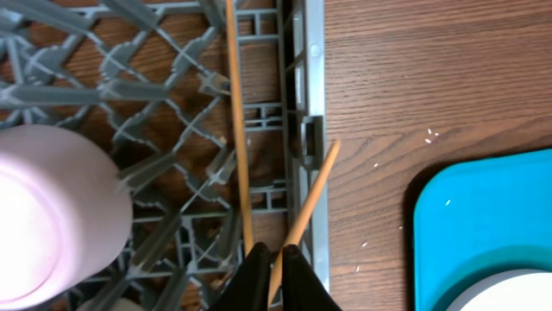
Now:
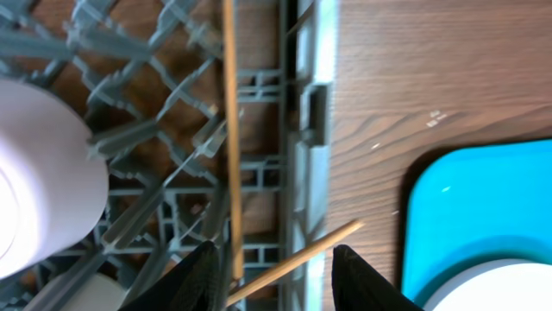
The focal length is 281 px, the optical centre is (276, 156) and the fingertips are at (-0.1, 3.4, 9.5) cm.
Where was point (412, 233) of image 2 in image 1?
[418, 248]
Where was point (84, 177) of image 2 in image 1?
[112, 208]
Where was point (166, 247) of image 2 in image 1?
[184, 270]
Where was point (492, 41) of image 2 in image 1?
[478, 61]
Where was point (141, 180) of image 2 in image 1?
[160, 207]
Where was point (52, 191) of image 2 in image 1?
[86, 222]
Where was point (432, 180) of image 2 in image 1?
[433, 195]
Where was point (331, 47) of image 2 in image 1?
[322, 82]
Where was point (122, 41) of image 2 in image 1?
[144, 88]
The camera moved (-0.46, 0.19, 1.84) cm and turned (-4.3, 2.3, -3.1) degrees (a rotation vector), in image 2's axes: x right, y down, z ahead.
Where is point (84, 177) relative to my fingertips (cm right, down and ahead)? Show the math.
Same point in image 1: (112, 208)
Lens distortion: small
With the camera's turn undone = (112, 208) rotated by (4.3, -2.3, 3.1) degrees = (96, 178)
Disparity in x = 96 - 84 = 12 px
Pixels from centre = 96 - 276 = -180 px
Depth = (focal length * move right - pixels from centre * move ahead) / disparity = (281 * (-0.46) - (-180) * 1.84) / 12 = (-129.26 - (-331.2)) / 12 = 201.94 / 12 = 16.8 cm
Right of the camera = (x - centre x) * depth / focal length = (84 - 276) * 16.8 / 281 = -11.5 cm
Down from the camera = (y - centre y) * depth / focal length = (177 - 156) * 16.8 / 281 = 1.3 cm
Offset = (right, down, depth) - fingertips = (-11.5, 1.3, 16.8) - (-0.1, 3.4, 9.5) = (-11.4, -2.1, 7.3) cm
If I closed now, would that point be between the fingertips? no
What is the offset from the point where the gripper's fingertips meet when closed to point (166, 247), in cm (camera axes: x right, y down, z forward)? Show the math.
Same point in image 1: (184, 270)
Lens distortion: small
With the camera's turn undone = (184, 270) rotated by (4.3, -2.3, 3.1) degrees = (169, 242)
Disparity in y = 242 - 247 = -5 px, too small to triangulate
Depth: about 22.6 cm
Right of the camera: about -9.0 cm
Down from the camera: about 7.4 cm
Offset = (right, down, depth) - fingertips = (-9.0, 7.4, 22.6) - (-0.1, 3.4, 9.5) = (-8.9, 4.0, 13.1) cm
If I closed now, would that point be between the fingertips? no
